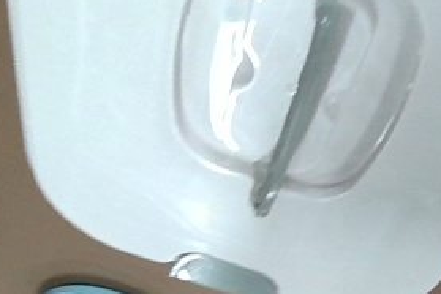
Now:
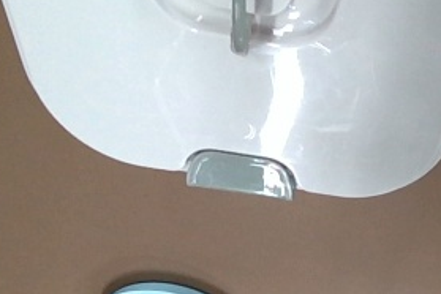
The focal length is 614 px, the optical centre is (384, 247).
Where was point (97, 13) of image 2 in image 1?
[118, 133]
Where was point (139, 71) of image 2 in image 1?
[148, 184]
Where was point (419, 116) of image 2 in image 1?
[410, 269]
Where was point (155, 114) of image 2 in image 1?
[154, 218]
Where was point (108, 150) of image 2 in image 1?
[96, 234]
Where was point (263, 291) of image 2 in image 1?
out of view
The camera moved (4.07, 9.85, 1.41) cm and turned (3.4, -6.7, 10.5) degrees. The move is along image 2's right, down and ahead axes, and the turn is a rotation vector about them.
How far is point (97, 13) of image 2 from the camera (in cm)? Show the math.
Same point in image 1: (118, 133)
Lens distortion: small
Without the rotation = (118, 133) rotated by (-3.4, 6.7, -10.5) degrees = (189, 216)
Parallax in y = 216 - 13 = 203 px
Pixels from centre = 216 - 247 = -31 px
Depth = (focal length * move down - pixels from centre * move ahead) / parallax = (614 * 9.85 - (-31) * 1.41) / 203 = (6047.9 - (-43.71)) / 203 = 6091.61 / 203 = 30.0 cm
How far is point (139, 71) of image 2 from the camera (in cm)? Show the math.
Same point in image 1: (148, 184)
Lens distortion: small
Without the rotation = (148, 184) rotated by (-3.4, 6.7, -10.5) degrees = (223, 258)
Parallax in y = 258 - 71 = 187 px
Pixels from centre = 258 - 247 = 11 px
Depth = (focal length * move down - pixels from centre * move ahead) / parallax = (614 * 9.85 - 11 * 1.41) / 187 = (6047.9 - 15.51) / 187 = 6032.39 / 187 = 32.3 cm
